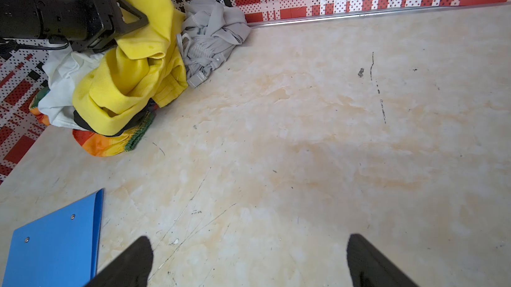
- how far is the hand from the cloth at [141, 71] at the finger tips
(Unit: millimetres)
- approximately 345 mm
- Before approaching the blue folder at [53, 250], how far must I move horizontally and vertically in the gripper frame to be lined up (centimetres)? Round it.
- left 31 cm, down 22 cm
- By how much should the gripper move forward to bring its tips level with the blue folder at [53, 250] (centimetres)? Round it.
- approximately 16 cm
